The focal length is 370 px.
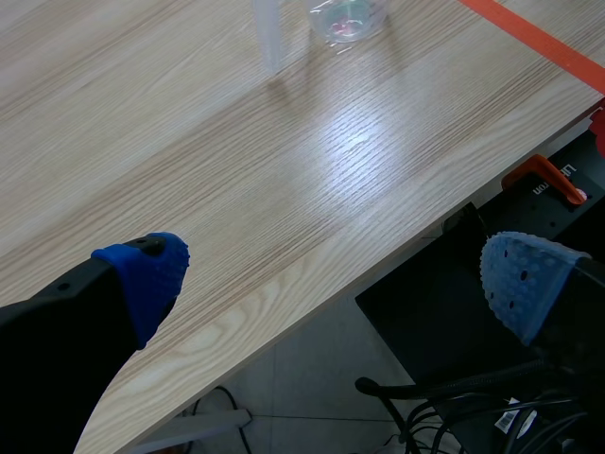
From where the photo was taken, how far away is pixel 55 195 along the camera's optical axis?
341 millimetres

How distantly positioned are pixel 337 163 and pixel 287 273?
9.6cm

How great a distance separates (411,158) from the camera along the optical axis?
284 millimetres

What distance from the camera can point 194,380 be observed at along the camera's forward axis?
0.831 ft

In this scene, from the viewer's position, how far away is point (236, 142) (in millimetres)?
322

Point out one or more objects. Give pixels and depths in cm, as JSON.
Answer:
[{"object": "black box", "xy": [472, 312], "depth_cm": 44.9}]

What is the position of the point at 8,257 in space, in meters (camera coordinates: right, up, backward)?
(-0.261, -0.021, -0.324)

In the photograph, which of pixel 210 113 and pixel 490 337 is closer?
pixel 210 113

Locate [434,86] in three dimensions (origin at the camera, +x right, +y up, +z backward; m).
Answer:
(0.106, 0.122, -0.304)

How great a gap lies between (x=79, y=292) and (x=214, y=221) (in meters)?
0.226

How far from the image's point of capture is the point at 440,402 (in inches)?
16.52

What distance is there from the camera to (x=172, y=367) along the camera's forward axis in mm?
260

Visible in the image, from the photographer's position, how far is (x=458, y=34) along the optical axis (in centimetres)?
31.9

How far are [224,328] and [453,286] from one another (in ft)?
1.037

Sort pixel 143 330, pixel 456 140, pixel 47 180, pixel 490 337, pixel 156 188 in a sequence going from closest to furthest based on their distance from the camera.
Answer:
pixel 143 330, pixel 456 140, pixel 156 188, pixel 47 180, pixel 490 337

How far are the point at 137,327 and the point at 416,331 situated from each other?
422mm

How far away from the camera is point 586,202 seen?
450 mm

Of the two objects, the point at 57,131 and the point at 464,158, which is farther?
the point at 57,131
